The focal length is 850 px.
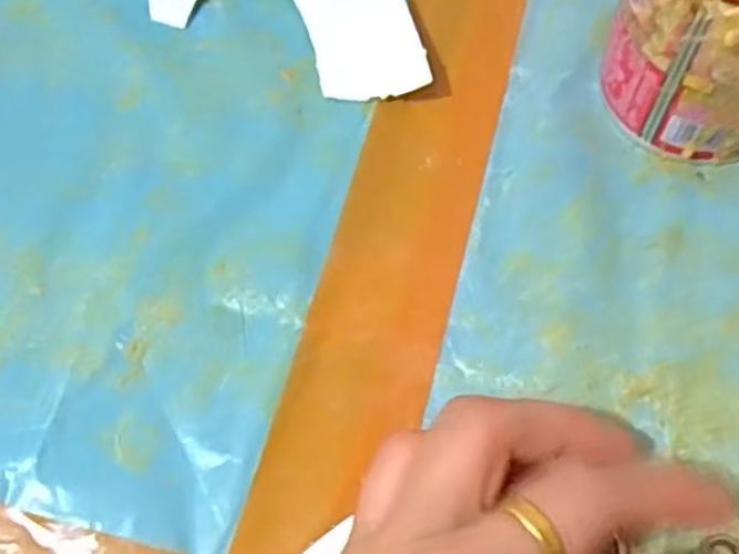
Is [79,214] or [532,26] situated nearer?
[79,214]

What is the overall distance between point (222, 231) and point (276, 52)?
0.073 meters

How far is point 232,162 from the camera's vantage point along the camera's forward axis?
288 millimetres

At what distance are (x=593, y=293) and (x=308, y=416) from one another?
0.095 metres

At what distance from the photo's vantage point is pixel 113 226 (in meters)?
0.277

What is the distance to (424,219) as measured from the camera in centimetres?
27.7

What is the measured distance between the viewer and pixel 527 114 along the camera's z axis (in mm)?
291

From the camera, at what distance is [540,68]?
299 mm

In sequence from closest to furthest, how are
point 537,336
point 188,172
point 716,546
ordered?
point 716,546
point 537,336
point 188,172

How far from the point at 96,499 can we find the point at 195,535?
0.030 metres

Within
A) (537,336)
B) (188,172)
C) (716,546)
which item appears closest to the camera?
(716,546)

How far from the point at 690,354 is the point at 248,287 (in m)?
0.136

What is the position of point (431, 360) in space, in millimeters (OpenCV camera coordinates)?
(19, 25, 258)

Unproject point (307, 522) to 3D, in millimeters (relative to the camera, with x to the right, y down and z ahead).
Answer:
(-17, 68, 240)

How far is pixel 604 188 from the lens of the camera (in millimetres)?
279

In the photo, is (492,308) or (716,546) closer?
(716,546)

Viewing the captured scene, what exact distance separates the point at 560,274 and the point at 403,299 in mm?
50

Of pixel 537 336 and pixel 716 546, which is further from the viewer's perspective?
pixel 537 336

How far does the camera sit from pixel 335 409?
0.820 feet

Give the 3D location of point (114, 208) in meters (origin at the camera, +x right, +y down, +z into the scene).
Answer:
(-0.084, -0.022, 0.280)

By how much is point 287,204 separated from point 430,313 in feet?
0.197

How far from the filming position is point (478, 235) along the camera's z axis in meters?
0.275

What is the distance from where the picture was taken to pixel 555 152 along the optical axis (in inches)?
11.20
